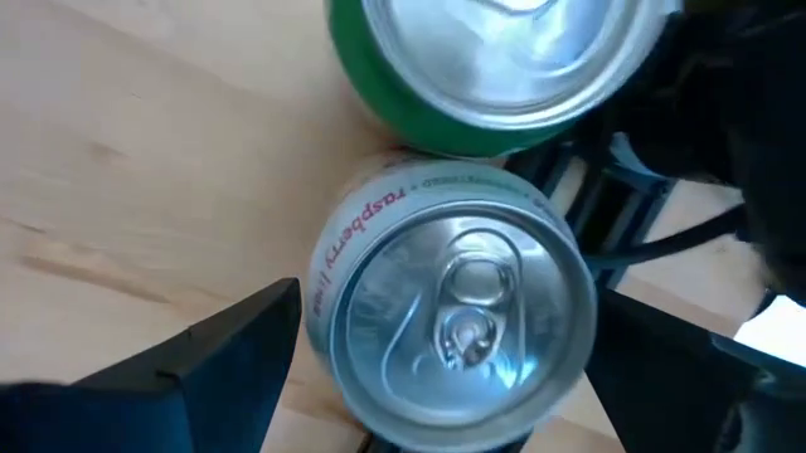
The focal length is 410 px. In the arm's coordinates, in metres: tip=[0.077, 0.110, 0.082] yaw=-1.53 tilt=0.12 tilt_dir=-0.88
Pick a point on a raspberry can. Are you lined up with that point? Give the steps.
Raspberry can: at (450, 308)
Going straight down, the gripper lands at: (441, 296)
Gap right in the picture ≈ -0.002 m
Gap up in the picture ≈ 0.008 m (as if seen from straight overhead; perspective puts the point's pixel below the landing spot)
Picture right, in the arm's axes = (cos(yaw), sin(yaw)) = (cos(-1.53), sin(-1.53)) = (0.041, -0.999)
Picture up, in the arm's axes = (-sin(yaw), cos(yaw)) = (0.999, 0.041)
Move = gap right * picture right + gap up * picture up = -0.002 * (0.041, -0.999) + 0.008 * (0.999, 0.041) = (0.008, 0.002) m
Goal = tip + move = (0.077, 0.110) + (0.008, 0.002) = (0.085, 0.112) m
Distance to move = sqrt(0.008^2 + 0.002^2) = 0.008 m
Lined up (within 0.02 m)? 0.008 < 0.02, so yes
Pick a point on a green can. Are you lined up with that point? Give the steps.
Green can: at (505, 63)
Going straight down, the gripper lands at: (441, 296)
Gap right in the picture ≈ 0.006 m
Gap up in the picture ≈ 0.056 m
Picture right, in the arm's axes = (cos(yaw), sin(yaw)) = (cos(-1.53), sin(-1.53)) = (0.041, -0.999)
Picture up, in the arm's axes = (-sin(yaw), cos(yaw)) = (0.999, 0.041)
Move = gap right * picture right + gap up * picture up = 0.006 * (0.041, -0.999) + 0.056 * (0.999, 0.041) = (0.056, -0.004) m
Goal = tip + move = (0.077, 0.110) + (0.056, -0.004) = (0.133, 0.106) m
Distance to move = sqrt(0.056^2 + (-0.004)^2) = 0.056 m
Lined up (within 0.02 m)? 0.056 >= 0.02, so no
